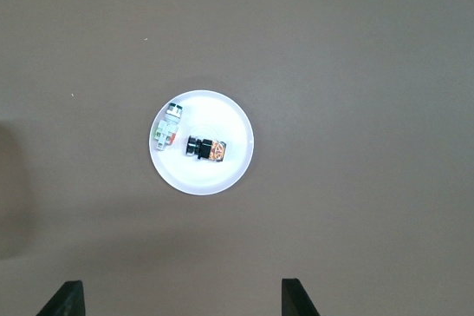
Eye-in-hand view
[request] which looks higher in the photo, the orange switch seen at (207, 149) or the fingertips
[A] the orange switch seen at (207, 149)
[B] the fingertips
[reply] [A] the orange switch seen at (207, 149)
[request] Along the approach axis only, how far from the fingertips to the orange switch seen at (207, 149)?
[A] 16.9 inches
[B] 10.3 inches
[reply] [A] 16.9 inches
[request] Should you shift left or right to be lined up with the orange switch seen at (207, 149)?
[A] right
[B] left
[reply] [A] right
